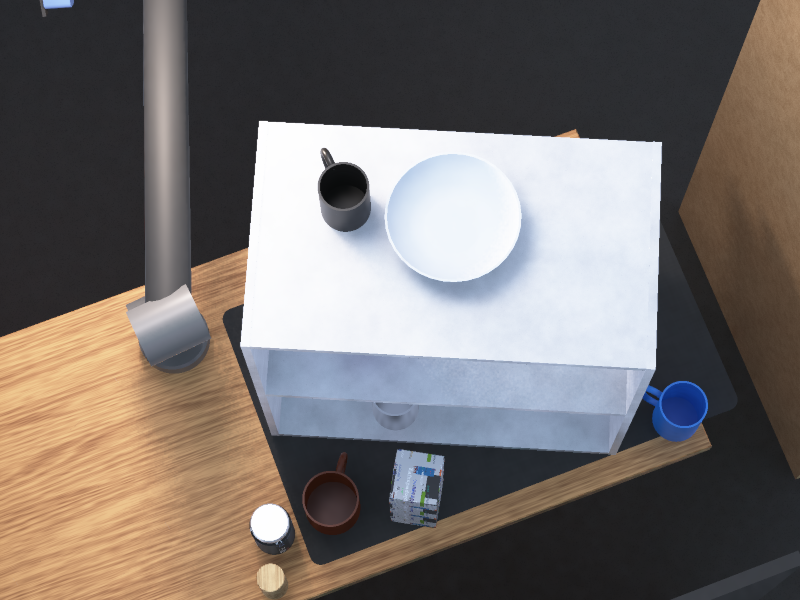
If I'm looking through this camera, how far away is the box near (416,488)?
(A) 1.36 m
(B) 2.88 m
B

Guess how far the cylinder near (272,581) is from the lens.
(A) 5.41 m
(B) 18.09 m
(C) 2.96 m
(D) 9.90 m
C

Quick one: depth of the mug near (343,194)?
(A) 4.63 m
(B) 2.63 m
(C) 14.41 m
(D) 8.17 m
B

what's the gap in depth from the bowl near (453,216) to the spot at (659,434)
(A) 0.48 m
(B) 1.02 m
A

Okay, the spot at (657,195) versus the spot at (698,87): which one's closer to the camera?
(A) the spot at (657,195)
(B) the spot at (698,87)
A

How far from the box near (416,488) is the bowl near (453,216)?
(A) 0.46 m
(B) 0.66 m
A

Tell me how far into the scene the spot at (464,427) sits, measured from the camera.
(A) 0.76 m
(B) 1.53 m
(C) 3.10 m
C

